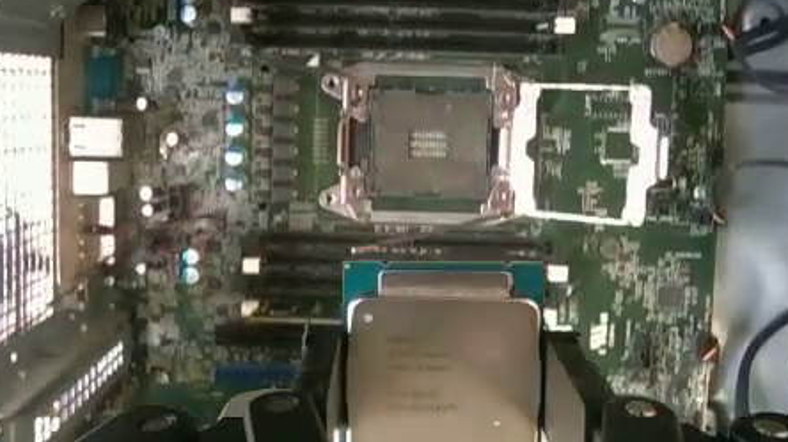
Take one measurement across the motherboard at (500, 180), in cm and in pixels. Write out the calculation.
Physical size ≈ 28.0 cm
Edge pixels: (136, 179), (713, 181)
Size in the image = sqrt((713 - 136)^2 + (181 - 179)^2) = 577 px
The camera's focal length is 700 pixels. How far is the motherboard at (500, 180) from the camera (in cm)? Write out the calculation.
Depth = focal length * physical size / size in the image = 700 * 28.0 / 577 = 34.0 cm
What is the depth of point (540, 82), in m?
0.332
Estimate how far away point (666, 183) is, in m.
0.330
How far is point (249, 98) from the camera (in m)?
0.336
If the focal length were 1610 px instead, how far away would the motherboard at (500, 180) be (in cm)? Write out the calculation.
Depth = focal length * physical size / size in the image = 1610 * 28.0 / 577 = 78.1 cm
